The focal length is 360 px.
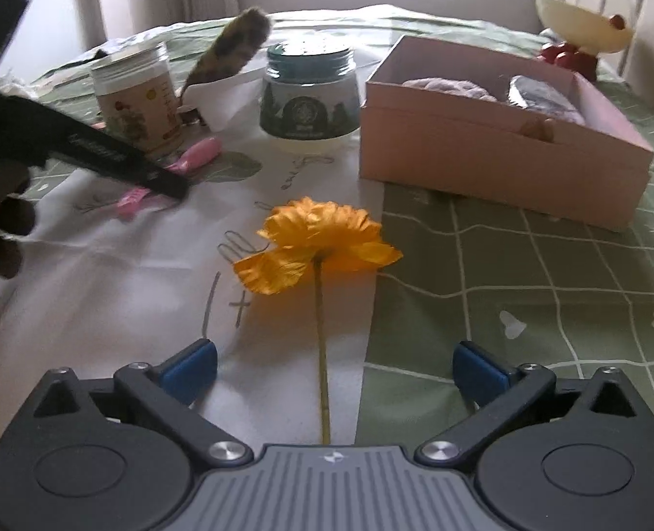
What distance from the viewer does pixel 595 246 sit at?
0.603 ft

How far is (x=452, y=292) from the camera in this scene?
0.551ft

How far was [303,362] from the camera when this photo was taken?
5.60 inches

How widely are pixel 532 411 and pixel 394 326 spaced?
8.9cm

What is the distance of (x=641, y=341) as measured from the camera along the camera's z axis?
0.133 meters

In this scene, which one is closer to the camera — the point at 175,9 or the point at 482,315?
the point at 482,315

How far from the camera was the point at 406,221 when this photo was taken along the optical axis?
0.207 meters

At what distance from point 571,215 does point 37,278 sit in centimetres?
35.6

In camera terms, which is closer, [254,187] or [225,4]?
[254,187]

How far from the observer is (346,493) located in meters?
0.047

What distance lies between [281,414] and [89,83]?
0.770 metres

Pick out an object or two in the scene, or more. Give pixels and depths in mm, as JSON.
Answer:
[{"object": "orange flower", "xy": [316, 242], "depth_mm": 158}]

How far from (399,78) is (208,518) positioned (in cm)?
37.3

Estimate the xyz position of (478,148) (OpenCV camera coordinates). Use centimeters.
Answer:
(9.1, -7.0, 19.4)

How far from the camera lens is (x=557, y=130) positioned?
0.168m

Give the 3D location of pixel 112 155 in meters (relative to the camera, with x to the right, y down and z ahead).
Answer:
(-0.116, -0.059, 0.163)

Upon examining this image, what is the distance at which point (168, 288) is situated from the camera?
173mm

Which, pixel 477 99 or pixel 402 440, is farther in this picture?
pixel 477 99
